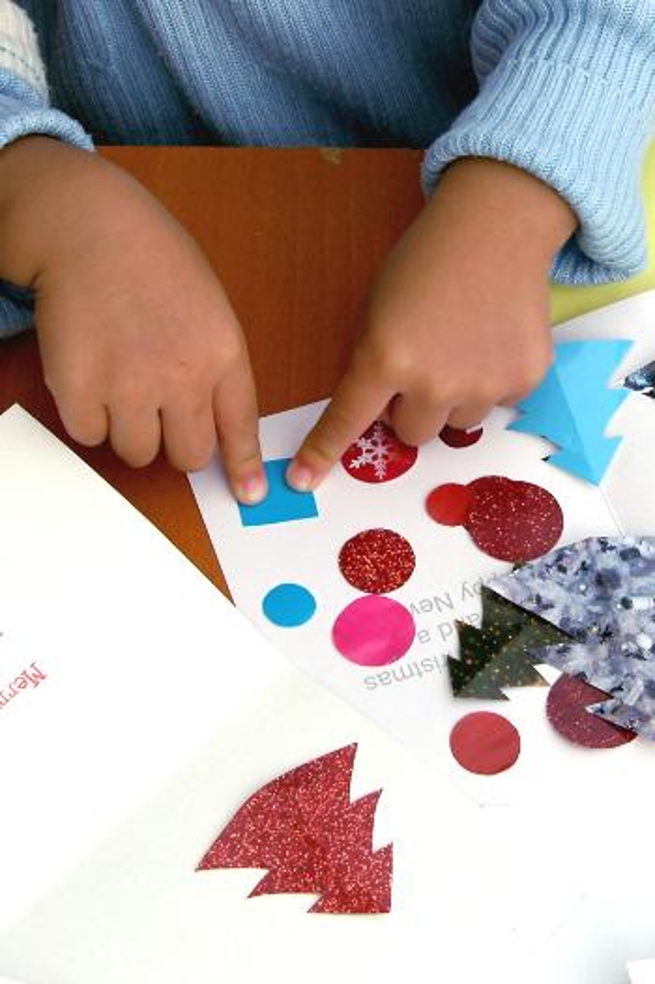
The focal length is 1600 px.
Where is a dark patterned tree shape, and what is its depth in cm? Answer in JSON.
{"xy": [500, 650], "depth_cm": 53.8}
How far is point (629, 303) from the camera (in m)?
0.629
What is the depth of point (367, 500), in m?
0.577
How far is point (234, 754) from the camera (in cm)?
51.8
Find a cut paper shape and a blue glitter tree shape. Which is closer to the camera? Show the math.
Cut paper shape: pixel (311, 839), depth ≈ 50.3 cm
Blue glitter tree shape: pixel (577, 406), depth ≈ 60.0 cm
Depths: 50.3 < 60.0
Closer to the camera: cut paper shape
